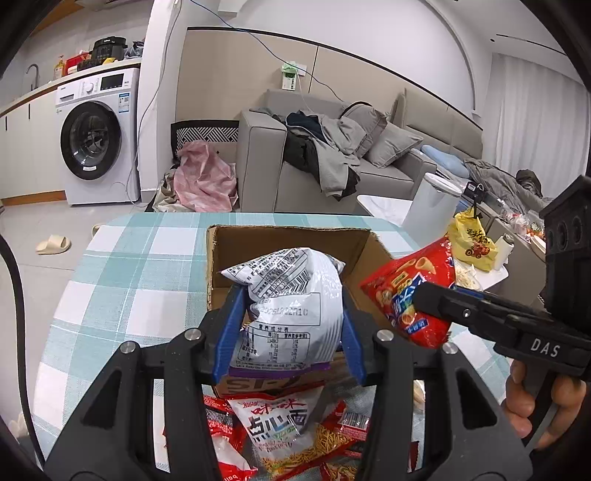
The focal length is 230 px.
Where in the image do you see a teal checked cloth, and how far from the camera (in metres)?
[129, 259], 0.293 metres

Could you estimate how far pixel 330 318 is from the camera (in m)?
0.10

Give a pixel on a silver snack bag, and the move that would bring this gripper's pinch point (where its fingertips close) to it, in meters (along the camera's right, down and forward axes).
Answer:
[292,296], offset (0.002, -0.005, -0.030)

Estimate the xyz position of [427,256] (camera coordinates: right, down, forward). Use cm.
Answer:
(10.2, 1.8, 14.3)

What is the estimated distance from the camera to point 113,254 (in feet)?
0.95

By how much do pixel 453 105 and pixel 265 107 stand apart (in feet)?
7.58

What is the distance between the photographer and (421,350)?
69 mm

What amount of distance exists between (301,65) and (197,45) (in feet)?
2.73

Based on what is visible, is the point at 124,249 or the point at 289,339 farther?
the point at 124,249

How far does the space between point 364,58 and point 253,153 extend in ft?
4.85

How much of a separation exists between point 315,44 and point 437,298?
1.98m

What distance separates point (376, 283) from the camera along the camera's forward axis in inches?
6.55

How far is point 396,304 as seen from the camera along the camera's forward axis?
0.473ft

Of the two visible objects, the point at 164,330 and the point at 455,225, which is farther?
the point at 455,225

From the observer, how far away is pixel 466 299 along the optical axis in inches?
3.87

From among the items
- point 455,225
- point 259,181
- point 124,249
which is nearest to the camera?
point 124,249

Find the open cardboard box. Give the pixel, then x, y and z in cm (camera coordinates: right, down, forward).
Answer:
[288, 237], at (0.0, 0.7, 25.6)

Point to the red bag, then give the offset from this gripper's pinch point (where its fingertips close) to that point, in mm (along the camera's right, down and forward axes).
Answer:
[410,292], offset (84, 7, 6)

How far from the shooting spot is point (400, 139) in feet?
4.63

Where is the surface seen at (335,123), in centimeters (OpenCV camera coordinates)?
(30.6, -71.1, 135.9)

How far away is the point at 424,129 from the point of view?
1869mm
